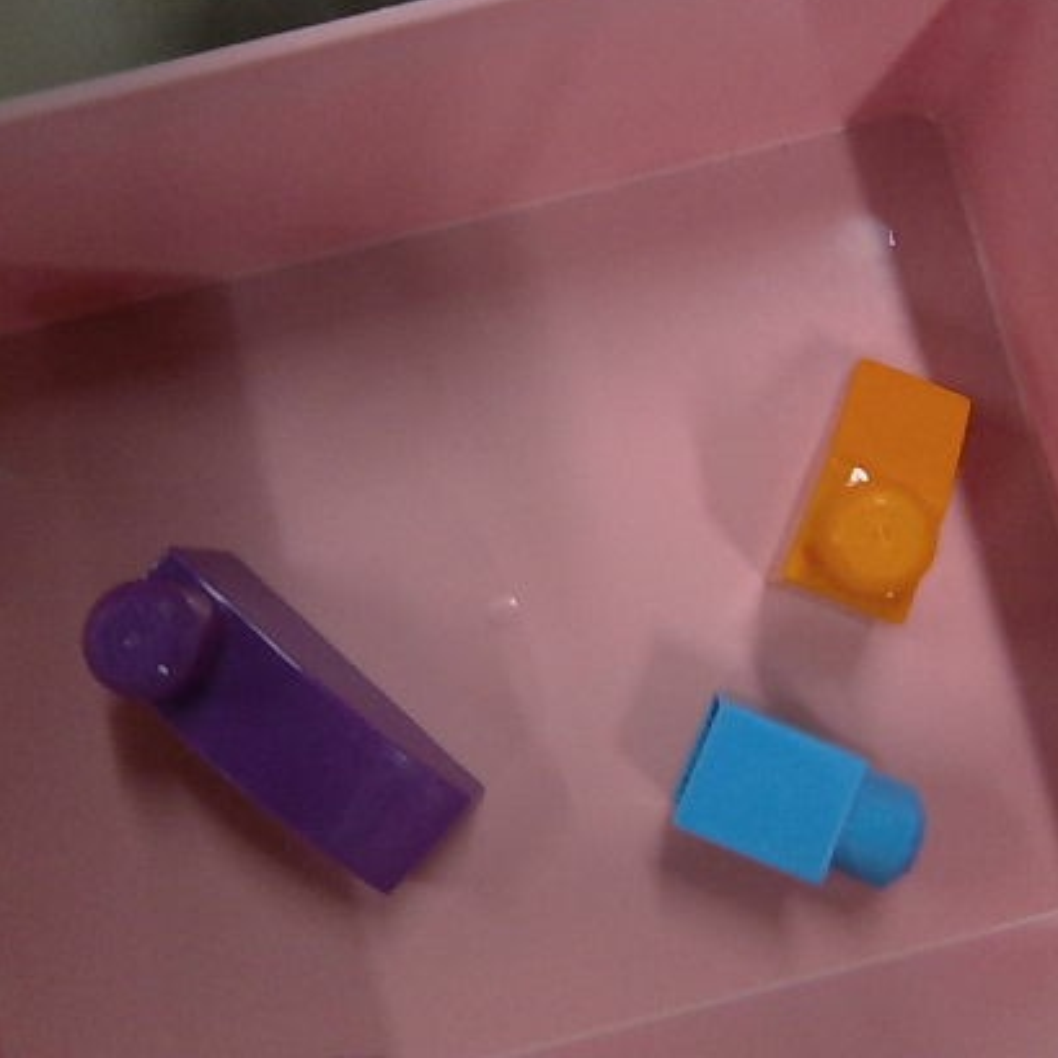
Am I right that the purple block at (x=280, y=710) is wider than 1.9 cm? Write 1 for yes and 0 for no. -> 1
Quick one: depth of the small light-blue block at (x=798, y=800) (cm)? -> About 28.2 cm.
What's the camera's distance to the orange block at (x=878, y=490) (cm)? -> About 26.8 cm.
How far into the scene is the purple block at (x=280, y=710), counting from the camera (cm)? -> About 28.5 cm.
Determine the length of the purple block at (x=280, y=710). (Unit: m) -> About 0.097 m.
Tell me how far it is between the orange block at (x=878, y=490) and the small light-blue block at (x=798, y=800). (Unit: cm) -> About 7.7 cm.
